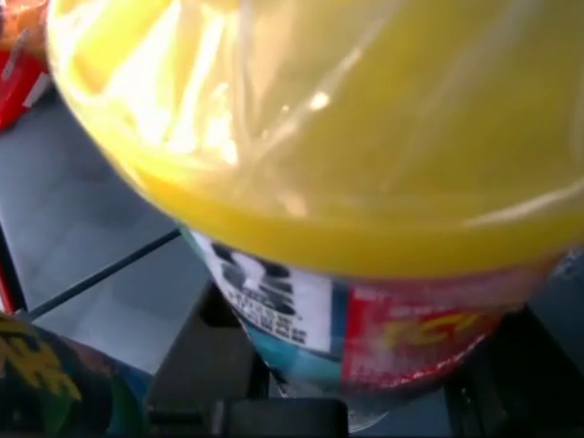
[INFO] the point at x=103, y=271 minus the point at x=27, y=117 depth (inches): -3.0
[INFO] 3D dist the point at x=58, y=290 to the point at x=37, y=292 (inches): 0.5
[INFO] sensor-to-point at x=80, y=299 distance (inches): 10.7
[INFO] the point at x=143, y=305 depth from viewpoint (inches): 10.5
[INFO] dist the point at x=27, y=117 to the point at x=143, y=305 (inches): 8.1
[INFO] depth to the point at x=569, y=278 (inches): 10.0
